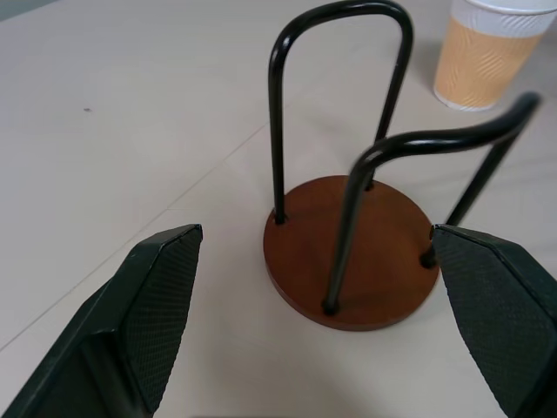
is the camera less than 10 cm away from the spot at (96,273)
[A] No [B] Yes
[A]
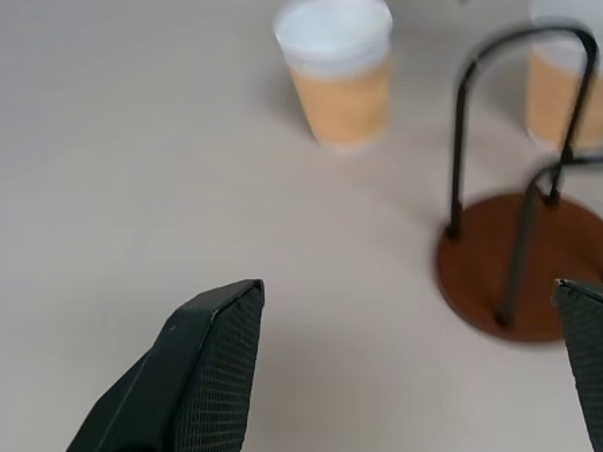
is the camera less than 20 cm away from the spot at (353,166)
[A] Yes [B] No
[B]
